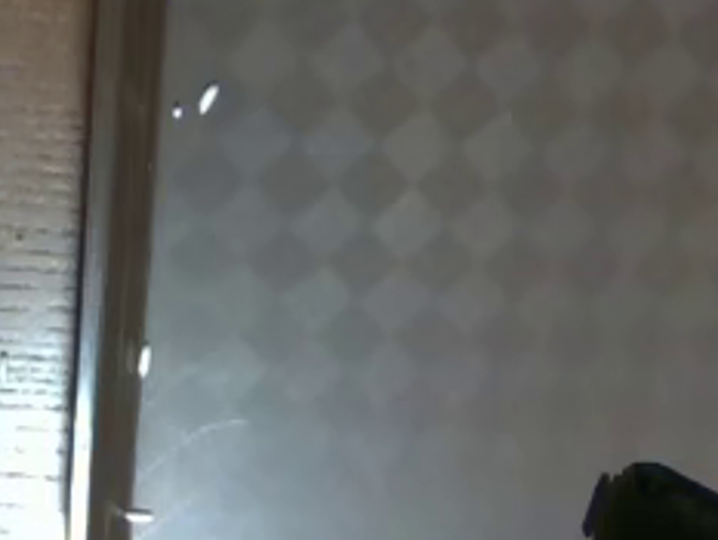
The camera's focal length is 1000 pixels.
<question>Looking at this photo, what's the depth of point (368, 245)? Give it in cm. Leave out the unit.</question>
<answer>22.4</answer>
<question>Would you say point (238, 109) sits under 39 centimeters away from the camera? (Y/N)</question>
<answer>Y</answer>
<question>need distance point (457, 149) to point (368, 245)
Give it in cm. Leave out the unit.</question>
<answer>2.8</answer>
<question>What's the spatial distance between point (238, 109) and point (13, 359)? Give it in cm. Leave out the unit.</question>
<answer>7.3</answer>
